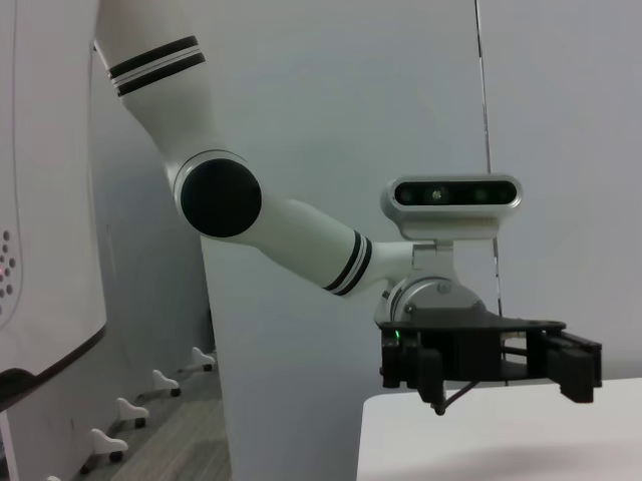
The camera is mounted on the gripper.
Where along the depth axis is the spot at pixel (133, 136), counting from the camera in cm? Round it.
258
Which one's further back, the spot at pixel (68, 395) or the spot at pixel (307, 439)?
spot at pixel (68, 395)
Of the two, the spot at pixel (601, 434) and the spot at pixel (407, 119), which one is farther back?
spot at pixel (407, 119)
